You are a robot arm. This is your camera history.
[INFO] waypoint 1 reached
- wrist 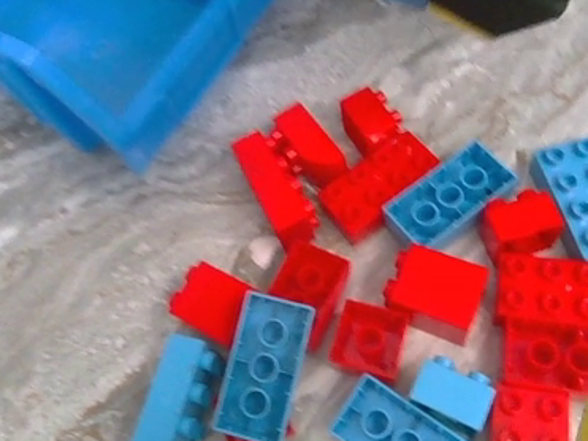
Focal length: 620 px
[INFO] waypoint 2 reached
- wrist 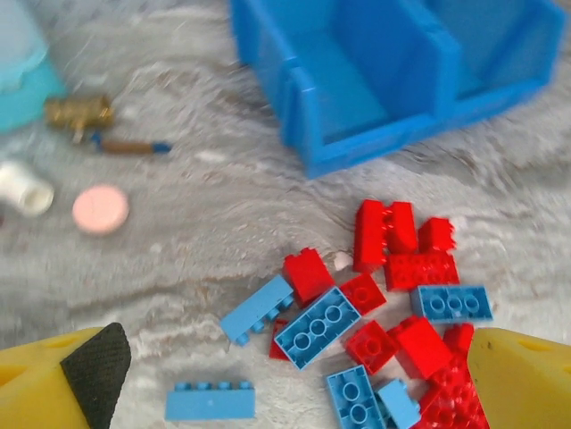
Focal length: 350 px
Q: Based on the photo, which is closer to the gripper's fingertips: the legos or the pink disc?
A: The legos
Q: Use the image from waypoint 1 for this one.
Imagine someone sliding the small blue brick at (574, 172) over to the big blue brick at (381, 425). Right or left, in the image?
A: Left
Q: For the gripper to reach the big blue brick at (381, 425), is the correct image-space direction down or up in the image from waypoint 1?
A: Down
